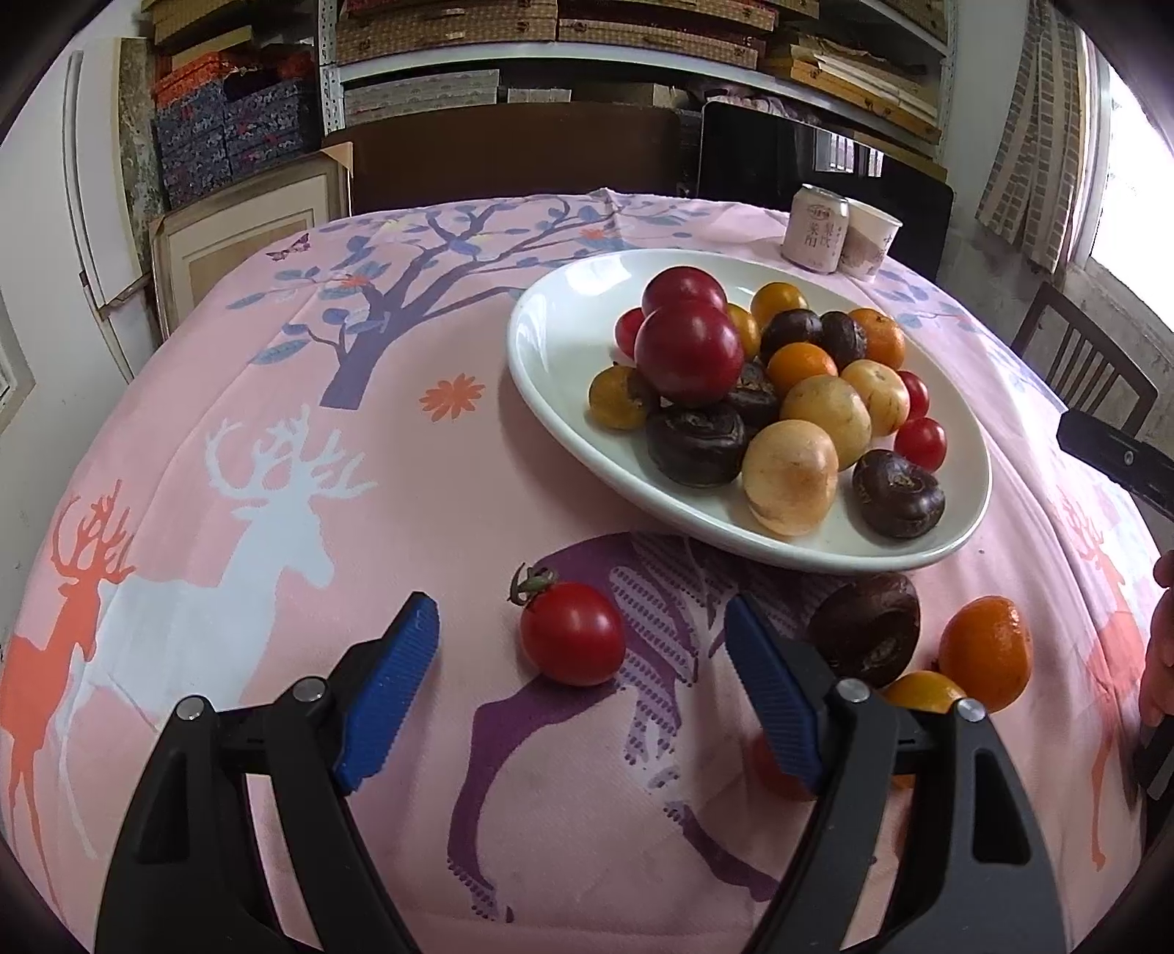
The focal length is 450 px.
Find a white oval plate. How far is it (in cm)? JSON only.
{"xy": [557, 344], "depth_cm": 21.7}
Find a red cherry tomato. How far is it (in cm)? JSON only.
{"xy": [573, 632], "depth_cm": 11.4}
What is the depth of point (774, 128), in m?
0.808
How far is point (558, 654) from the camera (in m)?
0.113
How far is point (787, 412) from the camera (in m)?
0.169
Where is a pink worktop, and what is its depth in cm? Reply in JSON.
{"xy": [439, 500], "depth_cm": 17.1}
